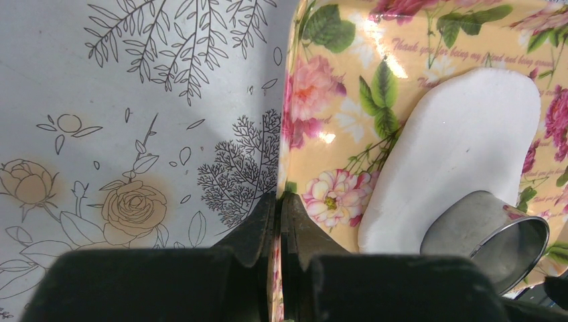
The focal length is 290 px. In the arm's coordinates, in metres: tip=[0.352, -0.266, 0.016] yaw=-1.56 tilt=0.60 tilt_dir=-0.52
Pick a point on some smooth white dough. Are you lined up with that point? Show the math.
Smooth white dough: pixel (458, 153)
Going straight down, the gripper lands at: (279, 197)
Offset right in the picture ≈ 0.102 m
Offset up in the picture ≈ 0.018 m
Picture right, in the arm's axes = (cos(yaw), sin(yaw)) = (cos(-1.56), sin(-1.56)) = (0.011, -1.000)
Picture up, in the arm's axes = (-sin(yaw), cos(yaw)) = (1.000, 0.011)
Move = offset right × picture right + offset up × picture up = 0.102 × (0.011, -1.000) + 0.018 × (1.000, 0.011) = (0.019, -0.102) m
Goal = tip + move = (0.352, -0.266) + (0.019, -0.102) = (0.371, -0.368) m
Length of the move = √(0.019² + (-0.102)²) = 0.104 m
Lined up (within 0.02 m)? 0.104 ≥ 0.02, so no
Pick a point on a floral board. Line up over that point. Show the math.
Floral board: pixel (377, 49)
Going straight down, the gripper lands at: (279, 197)
Offset right in the picture ≈ 0.047 m
Offset up in the picture ≈ 0.072 m
Picture right, in the arm's axes = (cos(yaw), sin(yaw)) = (cos(-1.56), sin(-1.56)) = (0.011, -1.000)
Picture up, in the arm's axes = (-sin(yaw), cos(yaw)) = (1.000, 0.011)
Move = offset right × picture right + offset up × picture up = 0.047 × (0.011, -1.000) + 0.072 × (1.000, 0.011) = (0.073, -0.046) m
Goal = tip + move = (0.352, -0.266) + (0.073, -0.046) = (0.425, -0.312) m
Length of the move = √(0.073² + (-0.046)²) = 0.086 m
Lined up before the move (within 0.02 m)? 0.086 ≥ 0.02, so no
